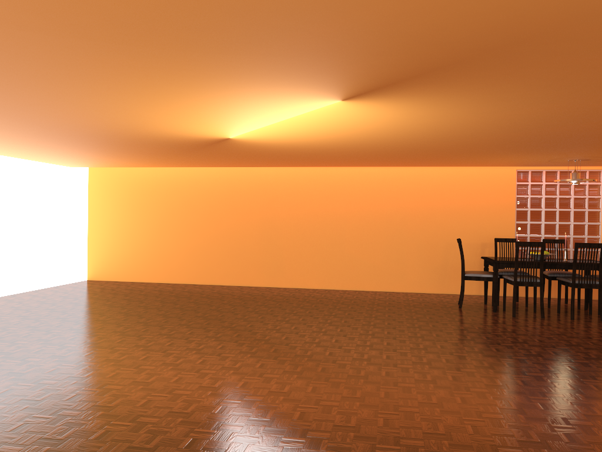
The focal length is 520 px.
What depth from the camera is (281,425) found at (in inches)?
98.6

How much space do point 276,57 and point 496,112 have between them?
5.80 ft

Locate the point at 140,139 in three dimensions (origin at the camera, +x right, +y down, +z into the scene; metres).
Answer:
(-1.48, -0.80, 4.83)

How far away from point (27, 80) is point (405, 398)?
2.70 meters

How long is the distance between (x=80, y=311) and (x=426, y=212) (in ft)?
15.0

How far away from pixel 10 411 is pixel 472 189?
6.08 m

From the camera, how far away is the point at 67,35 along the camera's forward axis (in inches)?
82.6

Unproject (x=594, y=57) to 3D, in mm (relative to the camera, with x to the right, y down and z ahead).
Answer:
(1274, -732, 2266)

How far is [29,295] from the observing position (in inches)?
255

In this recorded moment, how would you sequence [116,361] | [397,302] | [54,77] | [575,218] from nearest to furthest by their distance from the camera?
[54,77]
[116,361]
[397,302]
[575,218]

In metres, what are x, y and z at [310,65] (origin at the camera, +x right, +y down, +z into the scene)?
(0.05, -0.75, 2.44)

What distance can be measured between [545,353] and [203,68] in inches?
128

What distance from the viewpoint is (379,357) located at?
3.79 metres

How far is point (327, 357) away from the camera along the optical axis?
3.76 meters

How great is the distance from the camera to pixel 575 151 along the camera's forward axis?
5.20 m

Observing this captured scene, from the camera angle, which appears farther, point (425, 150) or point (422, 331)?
point (425, 150)

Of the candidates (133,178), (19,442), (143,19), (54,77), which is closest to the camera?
(143,19)

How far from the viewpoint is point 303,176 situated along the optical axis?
7.54 metres

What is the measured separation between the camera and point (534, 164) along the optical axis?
638cm

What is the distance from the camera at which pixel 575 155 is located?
17.9 feet

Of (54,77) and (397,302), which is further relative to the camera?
(397,302)

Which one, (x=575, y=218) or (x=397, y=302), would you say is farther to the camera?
(x=575, y=218)

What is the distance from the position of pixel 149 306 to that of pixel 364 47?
4.45 m
